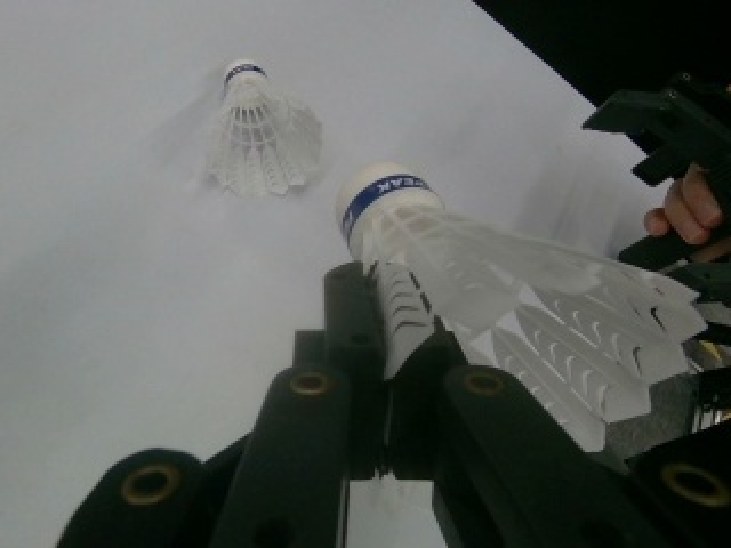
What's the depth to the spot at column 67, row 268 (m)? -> About 0.21 metres.
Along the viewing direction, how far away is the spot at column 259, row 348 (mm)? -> About 241 millimetres.
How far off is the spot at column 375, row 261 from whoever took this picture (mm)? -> About 109 millimetres.
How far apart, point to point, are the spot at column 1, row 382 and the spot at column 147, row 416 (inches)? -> About 2 inches.
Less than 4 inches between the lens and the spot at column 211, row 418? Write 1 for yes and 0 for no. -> 0
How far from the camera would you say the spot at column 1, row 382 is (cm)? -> About 19 centimetres.
